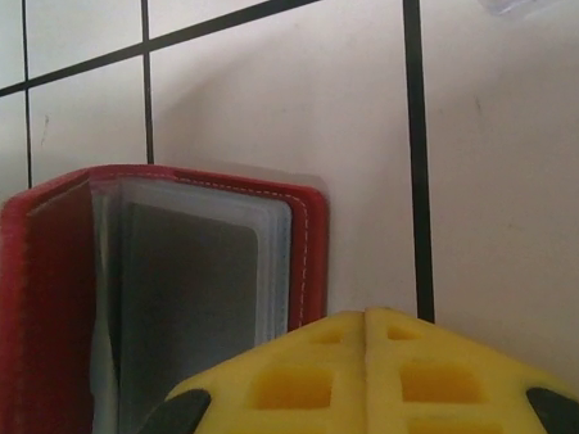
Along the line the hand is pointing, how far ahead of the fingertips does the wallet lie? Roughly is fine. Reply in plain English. Approximately 4 centimetres.
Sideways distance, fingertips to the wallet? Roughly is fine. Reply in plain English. Around 6 centimetres to the left.
